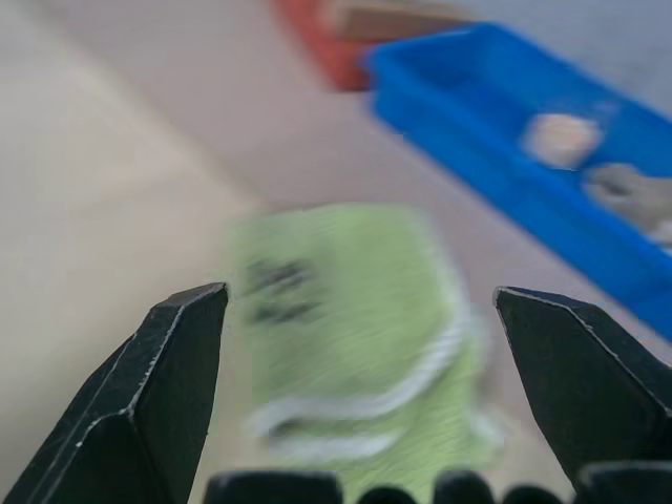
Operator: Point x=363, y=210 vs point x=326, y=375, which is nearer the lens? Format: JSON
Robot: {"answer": "point x=326, y=375"}
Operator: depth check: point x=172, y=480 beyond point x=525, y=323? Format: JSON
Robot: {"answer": false}
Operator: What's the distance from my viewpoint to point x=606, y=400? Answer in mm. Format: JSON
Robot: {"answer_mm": 66}
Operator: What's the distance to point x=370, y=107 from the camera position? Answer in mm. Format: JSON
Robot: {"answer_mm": 406}
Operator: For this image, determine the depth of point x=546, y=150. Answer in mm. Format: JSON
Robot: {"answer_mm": 413}
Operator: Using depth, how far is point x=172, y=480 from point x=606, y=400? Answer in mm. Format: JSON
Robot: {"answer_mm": 71}
